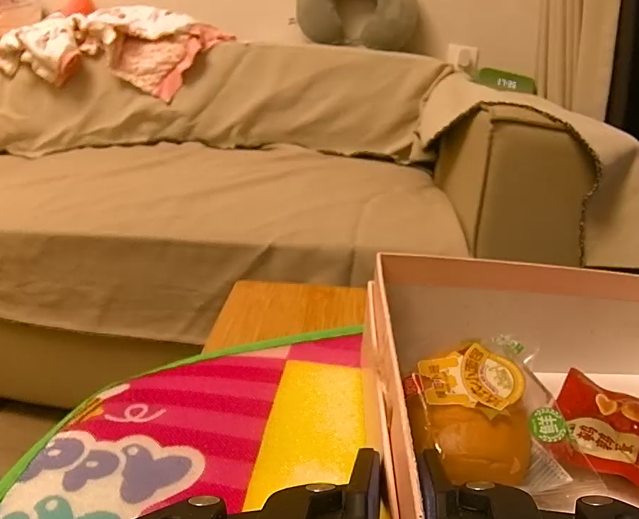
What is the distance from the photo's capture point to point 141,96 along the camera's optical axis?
130.8 centimetres

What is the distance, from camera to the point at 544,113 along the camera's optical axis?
27.97 inches

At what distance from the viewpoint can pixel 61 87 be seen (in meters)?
1.31

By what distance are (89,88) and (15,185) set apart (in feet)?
1.44

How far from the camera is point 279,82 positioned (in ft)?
4.24

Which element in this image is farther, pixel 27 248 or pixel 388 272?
pixel 27 248

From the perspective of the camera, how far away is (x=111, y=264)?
794 mm

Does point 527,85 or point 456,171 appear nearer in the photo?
point 456,171

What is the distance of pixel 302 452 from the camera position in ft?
0.71

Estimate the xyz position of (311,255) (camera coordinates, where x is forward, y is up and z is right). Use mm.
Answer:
(766, 5, -11)

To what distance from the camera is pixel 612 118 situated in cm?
99.6

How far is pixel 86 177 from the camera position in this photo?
100.4 centimetres

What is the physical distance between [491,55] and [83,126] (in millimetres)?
1161

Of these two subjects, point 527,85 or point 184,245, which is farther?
point 527,85

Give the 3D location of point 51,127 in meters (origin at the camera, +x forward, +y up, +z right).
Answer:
(1.346, 0.389, -0.763)

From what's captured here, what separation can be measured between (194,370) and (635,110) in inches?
44.23

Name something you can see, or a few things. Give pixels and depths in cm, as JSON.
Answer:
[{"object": "red packet", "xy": [637, 442], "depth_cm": 19.9}, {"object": "bright patterned play mat", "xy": [165, 435], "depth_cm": 21.8}, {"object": "covered sofa", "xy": [144, 178], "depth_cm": 96.7}]

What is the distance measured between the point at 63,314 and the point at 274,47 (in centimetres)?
82.4
